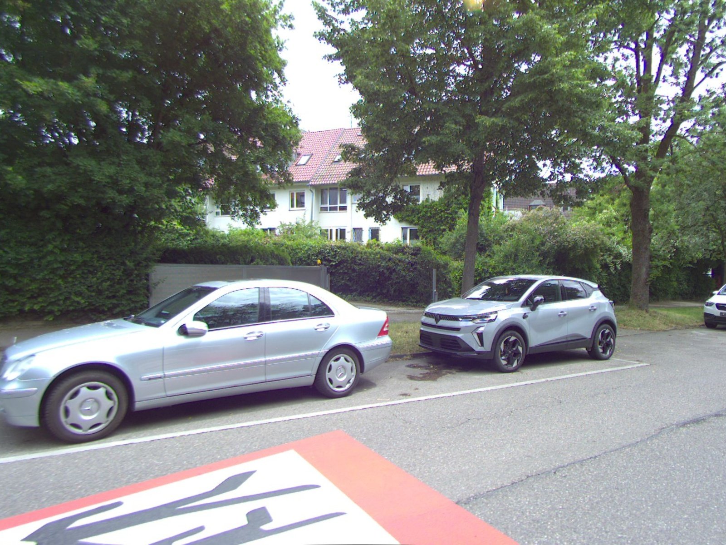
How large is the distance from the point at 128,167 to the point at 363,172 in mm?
4820

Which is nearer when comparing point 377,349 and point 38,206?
point 377,349

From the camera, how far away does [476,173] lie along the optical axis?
10603 millimetres

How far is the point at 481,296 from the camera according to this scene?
773 centimetres

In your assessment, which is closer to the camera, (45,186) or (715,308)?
(45,186)

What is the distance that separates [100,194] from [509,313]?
7965 millimetres

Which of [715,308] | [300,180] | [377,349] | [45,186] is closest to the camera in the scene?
[377,349]

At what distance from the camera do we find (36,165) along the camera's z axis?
8.28 m

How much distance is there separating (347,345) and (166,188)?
638 cm

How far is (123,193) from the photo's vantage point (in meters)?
8.97

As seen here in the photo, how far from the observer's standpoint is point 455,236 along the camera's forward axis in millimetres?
20425

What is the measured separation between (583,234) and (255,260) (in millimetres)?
13834

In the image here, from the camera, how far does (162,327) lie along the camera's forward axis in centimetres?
442

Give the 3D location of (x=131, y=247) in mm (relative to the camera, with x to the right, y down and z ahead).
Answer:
(-5276, -539, 10180)

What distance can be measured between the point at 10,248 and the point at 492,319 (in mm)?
9351

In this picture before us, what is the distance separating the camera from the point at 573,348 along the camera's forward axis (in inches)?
370

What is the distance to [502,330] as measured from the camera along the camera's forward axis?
7.31 metres

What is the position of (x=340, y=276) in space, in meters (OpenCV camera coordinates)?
(-0.87, 0.16, 16.95)

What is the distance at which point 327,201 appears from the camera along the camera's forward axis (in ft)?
105

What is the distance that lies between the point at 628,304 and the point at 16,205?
56.8 feet

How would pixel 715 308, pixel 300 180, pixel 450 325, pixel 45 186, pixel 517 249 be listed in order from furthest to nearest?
1. pixel 300 180
2. pixel 517 249
3. pixel 715 308
4. pixel 45 186
5. pixel 450 325

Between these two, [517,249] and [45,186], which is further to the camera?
[517,249]

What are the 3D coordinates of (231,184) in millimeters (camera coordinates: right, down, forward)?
(-4126, -2646, 14005)
